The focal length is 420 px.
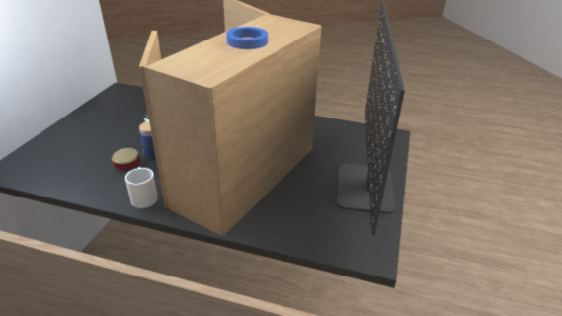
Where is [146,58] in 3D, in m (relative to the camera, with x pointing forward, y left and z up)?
(1.004, 0.318, 0.234)

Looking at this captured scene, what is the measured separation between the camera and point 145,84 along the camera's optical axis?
0.993 m

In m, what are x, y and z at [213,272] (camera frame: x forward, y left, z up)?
(1.793, 0.285, -0.482)

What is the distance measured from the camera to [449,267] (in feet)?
6.024

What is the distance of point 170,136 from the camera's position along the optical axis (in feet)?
3.413

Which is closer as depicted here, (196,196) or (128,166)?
(196,196)

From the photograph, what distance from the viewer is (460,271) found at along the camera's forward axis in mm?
1819

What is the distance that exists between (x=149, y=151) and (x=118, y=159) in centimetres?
9.9

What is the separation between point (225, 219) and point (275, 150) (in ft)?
0.832

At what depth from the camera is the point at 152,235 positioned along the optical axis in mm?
1959

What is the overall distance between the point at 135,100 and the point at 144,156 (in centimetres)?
42.4

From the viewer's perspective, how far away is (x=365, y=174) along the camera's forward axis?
53.24 inches

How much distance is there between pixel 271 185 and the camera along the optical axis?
4.224 feet

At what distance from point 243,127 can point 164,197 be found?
332mm

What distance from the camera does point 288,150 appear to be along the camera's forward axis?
1317mm
